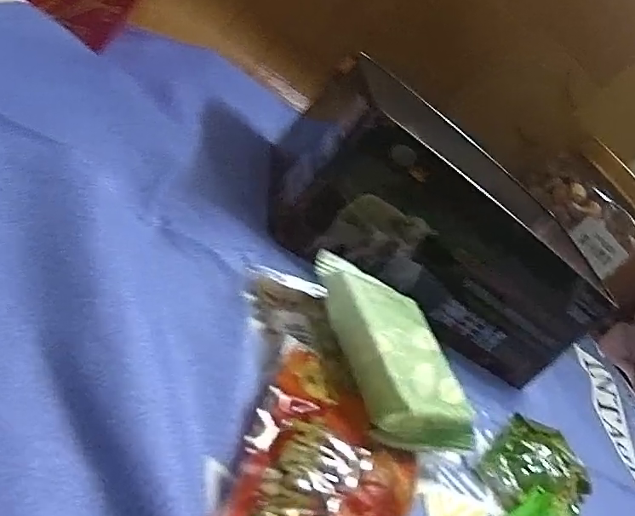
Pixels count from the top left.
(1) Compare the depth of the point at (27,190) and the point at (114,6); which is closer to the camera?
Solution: point at (27,190)
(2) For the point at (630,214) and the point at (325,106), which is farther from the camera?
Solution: point at (630,214)
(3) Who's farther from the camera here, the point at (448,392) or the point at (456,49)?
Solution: point at (456,49)
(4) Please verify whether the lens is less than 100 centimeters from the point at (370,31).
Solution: Yes.
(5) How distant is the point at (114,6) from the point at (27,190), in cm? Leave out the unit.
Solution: 16
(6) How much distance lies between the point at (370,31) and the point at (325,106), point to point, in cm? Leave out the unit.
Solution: 15
